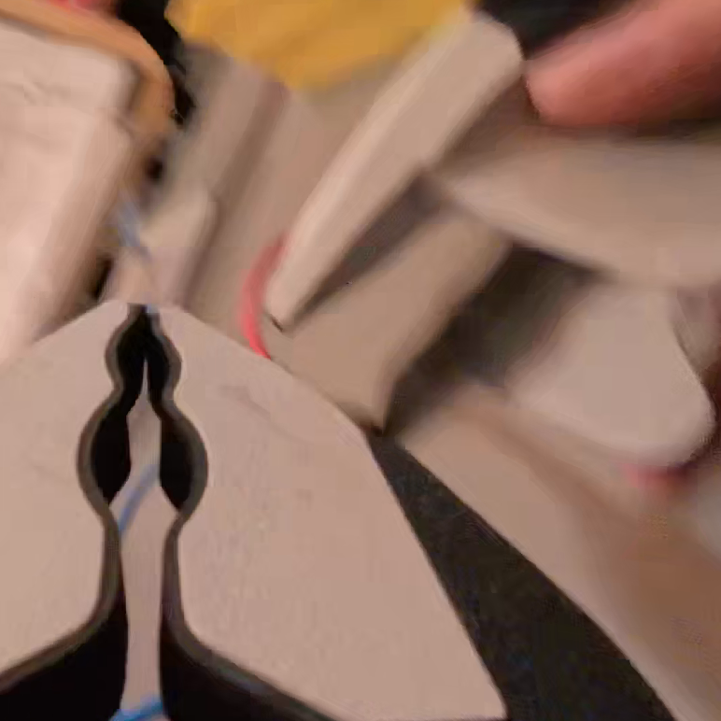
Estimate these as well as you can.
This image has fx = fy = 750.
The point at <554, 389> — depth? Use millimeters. 201 mm or so.
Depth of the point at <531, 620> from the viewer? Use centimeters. I'd estimate 7.8 cm.
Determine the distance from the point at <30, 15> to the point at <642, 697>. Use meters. roughly 0.592 m
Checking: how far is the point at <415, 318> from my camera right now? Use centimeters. 31.4 cm.
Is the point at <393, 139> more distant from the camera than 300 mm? no
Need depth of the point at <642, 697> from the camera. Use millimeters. Depth: 74 mm.
